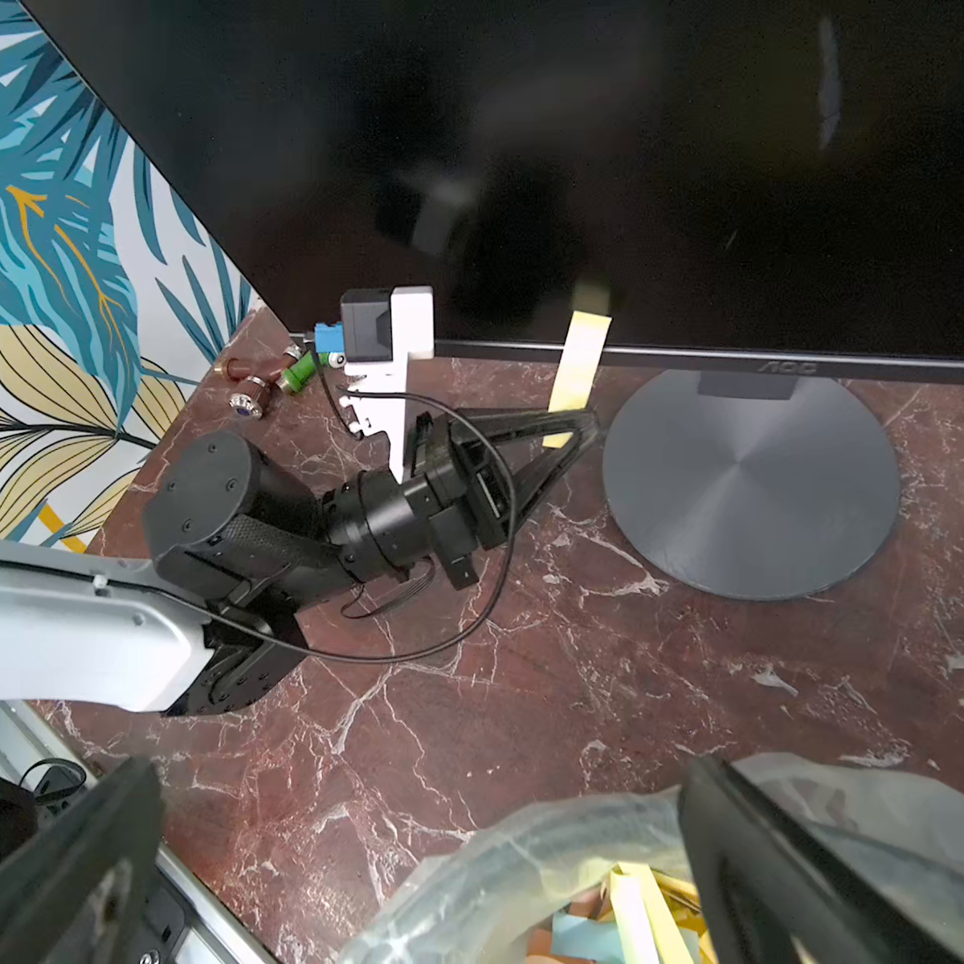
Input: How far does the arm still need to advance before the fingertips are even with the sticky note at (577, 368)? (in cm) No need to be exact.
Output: about 24 centimeters
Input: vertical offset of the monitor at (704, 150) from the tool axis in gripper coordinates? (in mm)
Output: up: 98 millimeters
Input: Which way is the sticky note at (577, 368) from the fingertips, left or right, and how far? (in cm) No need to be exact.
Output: right: 9 centimeters
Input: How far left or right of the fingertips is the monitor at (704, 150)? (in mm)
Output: right: 99 millimeters
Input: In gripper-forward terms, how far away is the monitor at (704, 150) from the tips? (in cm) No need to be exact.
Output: about 16 centimeters
